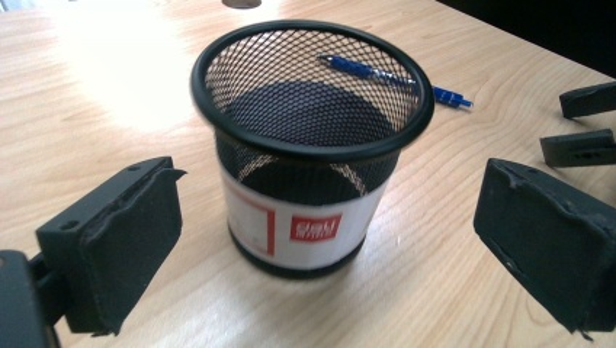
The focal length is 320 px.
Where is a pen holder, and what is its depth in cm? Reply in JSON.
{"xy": [304, 163], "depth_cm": 9.7}
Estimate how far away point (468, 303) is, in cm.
16.7
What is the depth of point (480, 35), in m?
0.383
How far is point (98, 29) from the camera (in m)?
0.319
